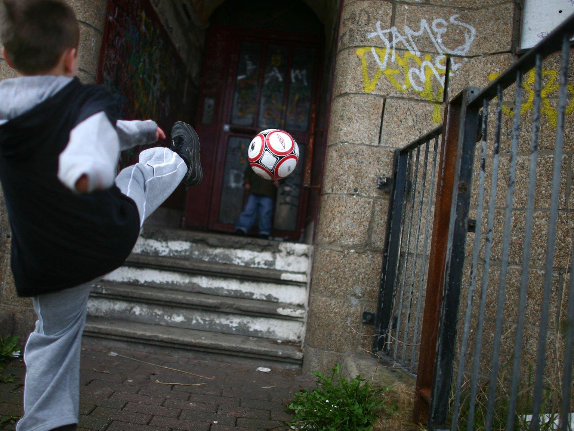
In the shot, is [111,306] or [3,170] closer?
[3,170]

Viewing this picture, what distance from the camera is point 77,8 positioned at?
3.35 m

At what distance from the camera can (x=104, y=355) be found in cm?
323

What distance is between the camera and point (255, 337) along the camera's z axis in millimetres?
3742

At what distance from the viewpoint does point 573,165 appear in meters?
2.99

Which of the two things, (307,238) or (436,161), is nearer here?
(436,161)

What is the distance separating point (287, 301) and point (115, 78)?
2333 mm

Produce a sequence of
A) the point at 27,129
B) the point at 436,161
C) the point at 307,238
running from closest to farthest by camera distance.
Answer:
the point at 27,129 → the point at 436,161 → the point at 307,238

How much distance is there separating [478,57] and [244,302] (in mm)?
2511

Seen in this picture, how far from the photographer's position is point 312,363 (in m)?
3.42

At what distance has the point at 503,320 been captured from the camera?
3.06m

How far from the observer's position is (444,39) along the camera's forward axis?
353 cm

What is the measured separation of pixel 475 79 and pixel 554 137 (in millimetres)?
669

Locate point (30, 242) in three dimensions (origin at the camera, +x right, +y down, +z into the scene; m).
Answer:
(-0.82, 0.09, 1.47)

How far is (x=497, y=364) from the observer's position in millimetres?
1579

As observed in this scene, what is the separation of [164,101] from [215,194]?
144cm

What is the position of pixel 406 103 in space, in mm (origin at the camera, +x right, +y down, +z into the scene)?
(852, -801, 3492)

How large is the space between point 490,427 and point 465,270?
6.20 ft

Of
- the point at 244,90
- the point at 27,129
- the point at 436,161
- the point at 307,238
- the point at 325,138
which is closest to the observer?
the point at 27,129

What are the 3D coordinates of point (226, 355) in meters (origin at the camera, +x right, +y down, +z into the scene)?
(-0.44, 1.01, 3.44)

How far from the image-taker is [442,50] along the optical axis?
3522 mm

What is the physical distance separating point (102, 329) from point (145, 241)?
96 centimetres

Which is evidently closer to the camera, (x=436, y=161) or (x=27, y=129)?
(x=27, y=129)
